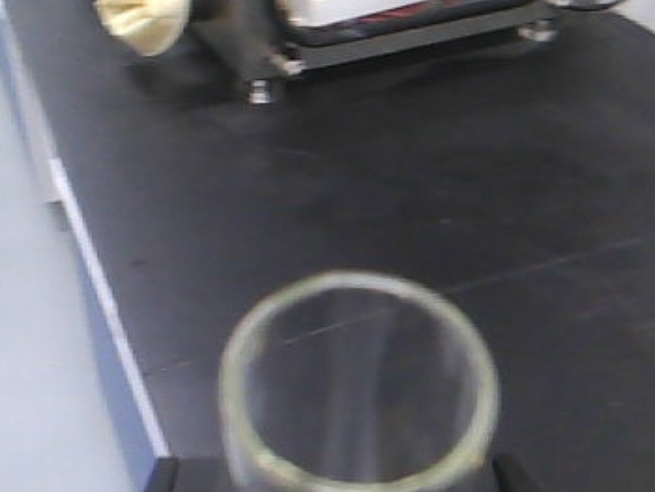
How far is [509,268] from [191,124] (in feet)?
1.27

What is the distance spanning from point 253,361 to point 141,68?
1.04m

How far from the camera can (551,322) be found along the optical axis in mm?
711

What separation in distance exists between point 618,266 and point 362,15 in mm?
472

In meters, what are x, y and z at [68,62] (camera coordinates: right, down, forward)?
(-0.303, -0.216, 1.105)

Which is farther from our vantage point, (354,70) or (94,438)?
(94,438)

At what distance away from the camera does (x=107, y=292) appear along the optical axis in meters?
0.74

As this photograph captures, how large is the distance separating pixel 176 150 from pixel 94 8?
0.41 meters

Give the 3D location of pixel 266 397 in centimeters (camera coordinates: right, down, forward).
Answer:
(-0.6, 1.6, 9.7)

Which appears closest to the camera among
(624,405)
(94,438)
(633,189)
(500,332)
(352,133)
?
(624,405)

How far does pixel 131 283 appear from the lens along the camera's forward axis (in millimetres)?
758

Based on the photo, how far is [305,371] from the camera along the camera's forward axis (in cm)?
10.5

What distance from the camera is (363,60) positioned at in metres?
1.10

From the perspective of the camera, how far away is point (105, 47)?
1.14 metres

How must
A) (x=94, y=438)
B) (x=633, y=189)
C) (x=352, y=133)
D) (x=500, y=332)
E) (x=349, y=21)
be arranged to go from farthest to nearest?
(x=94, y=438), (x=349, y=21), (x=352, y=133), (x=633, y=189), (x=500, y=332)

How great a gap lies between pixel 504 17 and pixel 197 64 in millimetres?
365

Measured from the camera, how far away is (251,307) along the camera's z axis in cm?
71.4

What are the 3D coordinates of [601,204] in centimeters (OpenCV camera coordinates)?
(25.0, -3.7, 84.6)

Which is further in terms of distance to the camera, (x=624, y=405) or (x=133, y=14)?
(x=133, y=14)

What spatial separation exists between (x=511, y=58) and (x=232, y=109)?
13.54 inches

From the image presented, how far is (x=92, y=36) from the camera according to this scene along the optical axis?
1.17m

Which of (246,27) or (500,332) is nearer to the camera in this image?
(500,332)

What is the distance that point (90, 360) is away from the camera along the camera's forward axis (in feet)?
5.49
